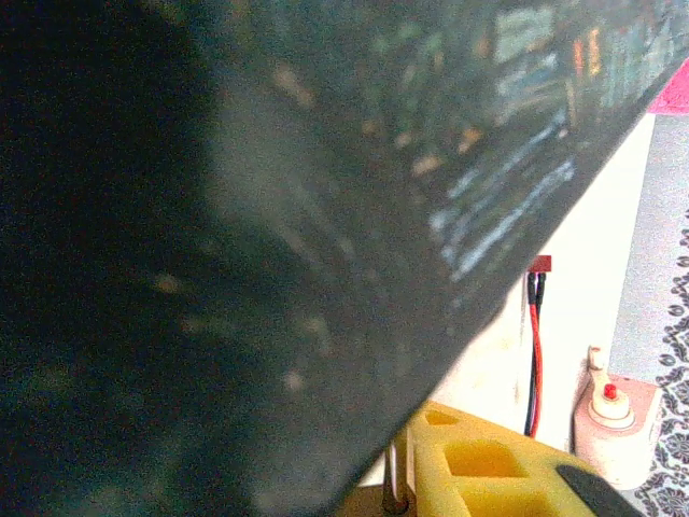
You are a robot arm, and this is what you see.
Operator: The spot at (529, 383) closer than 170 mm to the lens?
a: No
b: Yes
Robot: a: No
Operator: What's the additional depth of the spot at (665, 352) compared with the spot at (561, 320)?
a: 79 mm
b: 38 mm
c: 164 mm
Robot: c: 164 mm
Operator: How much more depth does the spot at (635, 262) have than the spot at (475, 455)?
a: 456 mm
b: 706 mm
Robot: a: 456 mm
